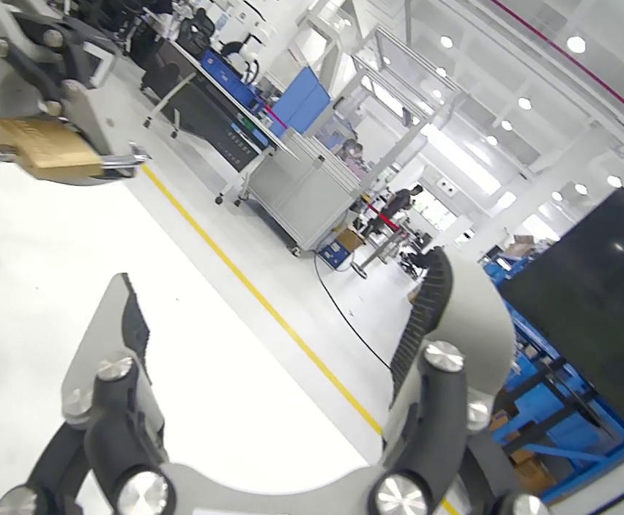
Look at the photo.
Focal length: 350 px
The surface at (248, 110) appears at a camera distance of 311 cm.
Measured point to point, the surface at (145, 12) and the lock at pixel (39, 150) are 530 cm apart.
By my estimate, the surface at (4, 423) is 22 cm from the camera.
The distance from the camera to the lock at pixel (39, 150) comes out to 16 cm.
